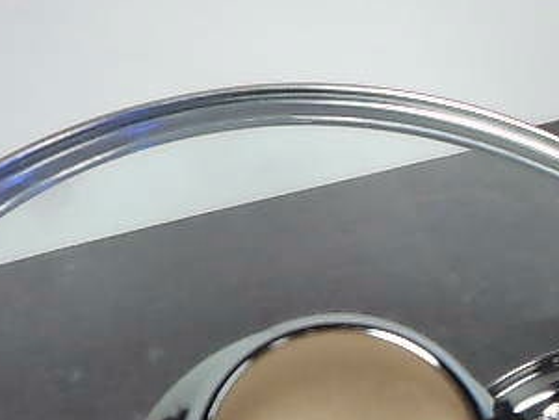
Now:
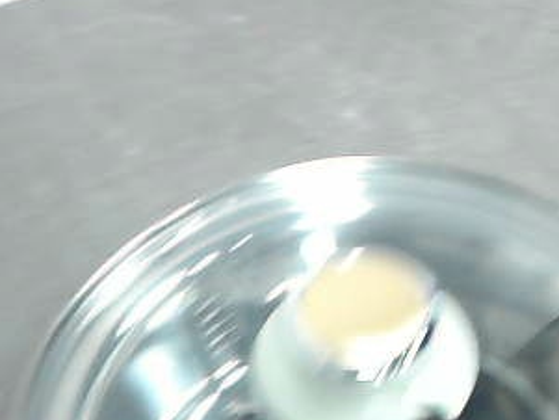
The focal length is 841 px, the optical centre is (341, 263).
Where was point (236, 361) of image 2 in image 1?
out of view
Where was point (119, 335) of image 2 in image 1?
out of view
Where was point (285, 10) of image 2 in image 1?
out of view
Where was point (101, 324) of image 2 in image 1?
out of view
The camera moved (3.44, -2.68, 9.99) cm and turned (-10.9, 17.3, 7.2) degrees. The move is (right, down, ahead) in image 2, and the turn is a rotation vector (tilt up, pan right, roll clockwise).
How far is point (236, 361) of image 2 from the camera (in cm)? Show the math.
In image 1: out of view, so can't triangulate
Depth ≈ 37.1 cm
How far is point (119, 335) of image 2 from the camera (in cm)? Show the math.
In image 1: out of view, so can't triangulate
Depth ≈ 32.8 cm
